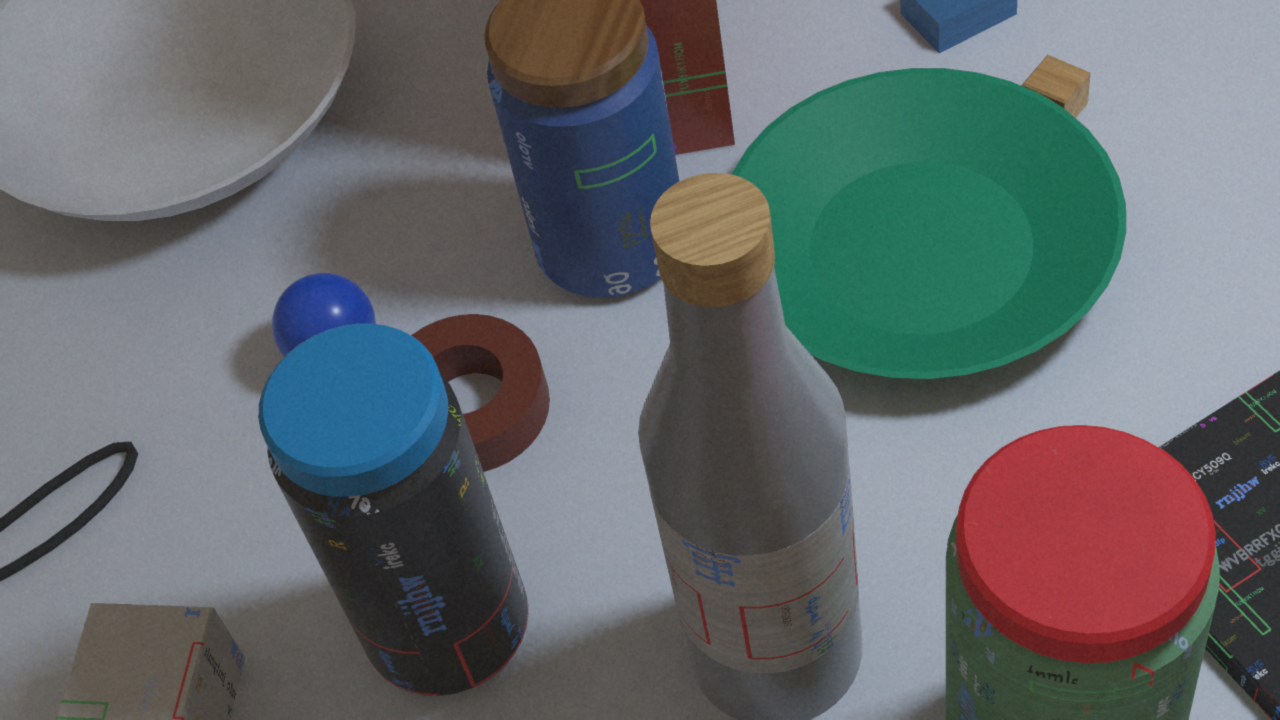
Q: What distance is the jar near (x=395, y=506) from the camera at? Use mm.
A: 576
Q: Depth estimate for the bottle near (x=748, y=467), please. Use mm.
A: 535
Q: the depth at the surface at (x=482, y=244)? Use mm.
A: 796
